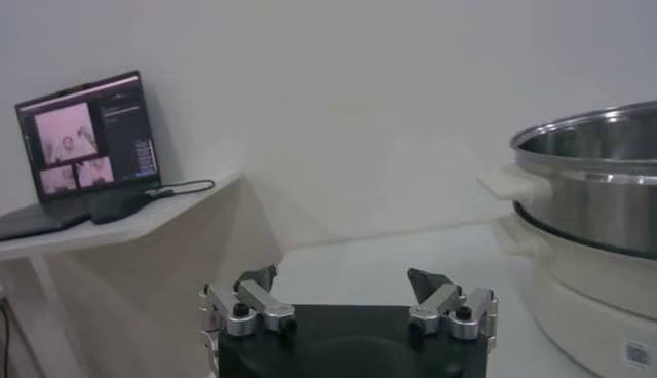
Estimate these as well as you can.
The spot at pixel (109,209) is 0.235 m above the table.
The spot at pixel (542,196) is 0.186 m above the table.
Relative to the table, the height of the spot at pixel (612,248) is 0.154 m.
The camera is 0.320 m above the table.
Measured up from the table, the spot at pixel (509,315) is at 0.000 m.
